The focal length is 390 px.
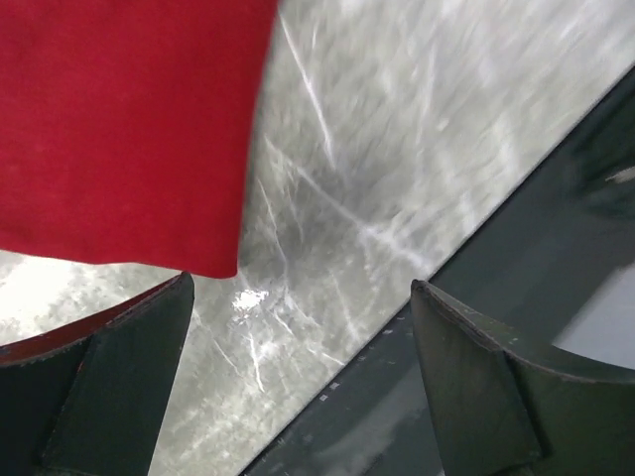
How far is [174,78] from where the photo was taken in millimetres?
220

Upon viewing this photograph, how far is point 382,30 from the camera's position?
0.25 m

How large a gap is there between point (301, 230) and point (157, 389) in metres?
0.15

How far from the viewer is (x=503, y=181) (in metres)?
0.28

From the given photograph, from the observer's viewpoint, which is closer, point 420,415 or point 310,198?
point 310,198

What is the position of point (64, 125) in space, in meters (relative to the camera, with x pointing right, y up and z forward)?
(-0.137, 0.063, 0.210)

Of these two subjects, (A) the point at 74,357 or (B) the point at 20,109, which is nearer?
(A) the point at 74,357

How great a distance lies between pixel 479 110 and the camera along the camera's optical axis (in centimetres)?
27.3

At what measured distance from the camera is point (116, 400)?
0.308 ft

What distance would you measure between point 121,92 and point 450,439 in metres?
0.23

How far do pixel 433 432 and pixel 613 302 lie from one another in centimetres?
18.6

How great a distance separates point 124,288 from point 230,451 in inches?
5.11

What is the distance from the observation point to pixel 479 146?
0.28 m

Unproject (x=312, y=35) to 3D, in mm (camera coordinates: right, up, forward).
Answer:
(-3, 128, 241)

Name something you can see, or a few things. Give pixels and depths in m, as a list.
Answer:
- bare marble table [397, 149]: 0.262 m

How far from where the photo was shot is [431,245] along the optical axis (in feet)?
0.91

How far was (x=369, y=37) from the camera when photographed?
0.25 metres

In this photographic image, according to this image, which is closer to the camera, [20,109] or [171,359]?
[171,359]
